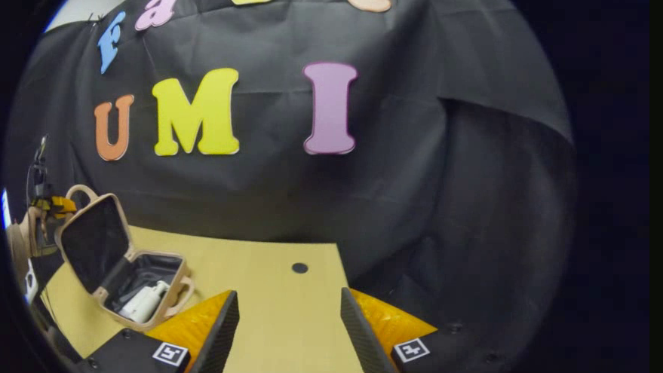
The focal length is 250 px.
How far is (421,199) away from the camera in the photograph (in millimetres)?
915

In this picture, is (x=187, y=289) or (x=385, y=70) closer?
(x=187, y=289)

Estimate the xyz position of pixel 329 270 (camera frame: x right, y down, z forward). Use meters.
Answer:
(0.000, 0.305, 0.765)

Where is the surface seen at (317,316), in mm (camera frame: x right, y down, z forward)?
(-23, 380, 560)

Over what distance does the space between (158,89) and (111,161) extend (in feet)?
1.420

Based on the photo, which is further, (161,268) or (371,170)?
(371,170)

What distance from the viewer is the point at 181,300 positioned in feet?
1.671

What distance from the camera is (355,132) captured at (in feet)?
2.581

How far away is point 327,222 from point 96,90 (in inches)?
47.46

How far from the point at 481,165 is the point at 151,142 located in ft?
3.883

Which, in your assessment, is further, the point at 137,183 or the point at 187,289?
the point at 137,183

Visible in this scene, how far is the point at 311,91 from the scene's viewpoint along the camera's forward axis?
0.723 m

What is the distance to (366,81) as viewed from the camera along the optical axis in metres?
0.732

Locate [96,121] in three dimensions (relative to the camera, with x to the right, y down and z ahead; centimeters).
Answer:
(-97.5, -36.1, 66.9)

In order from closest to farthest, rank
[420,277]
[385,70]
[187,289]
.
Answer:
[187,289] → [385,70] → [420,277]

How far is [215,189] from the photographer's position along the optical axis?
783 millimetres

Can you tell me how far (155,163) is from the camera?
74.6 cm

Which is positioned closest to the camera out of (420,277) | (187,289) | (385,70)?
(187,289)

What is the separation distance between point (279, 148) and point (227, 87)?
28.9 centimetres

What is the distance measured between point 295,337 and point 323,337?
68 millimetres

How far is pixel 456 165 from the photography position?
85.1 cm

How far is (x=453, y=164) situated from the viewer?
33.87 inches

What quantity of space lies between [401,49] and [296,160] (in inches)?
23.14
